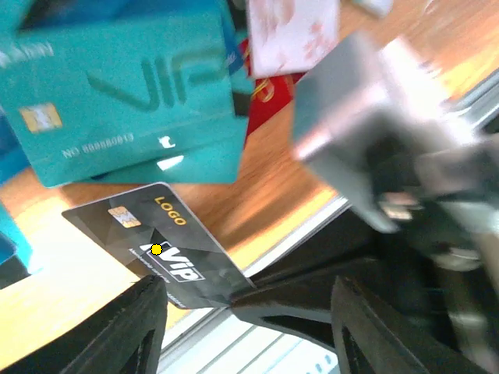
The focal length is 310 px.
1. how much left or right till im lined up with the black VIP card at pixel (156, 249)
Left 4.1 centimeters
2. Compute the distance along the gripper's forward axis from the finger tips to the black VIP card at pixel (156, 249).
Approx. 3.5 centimeters
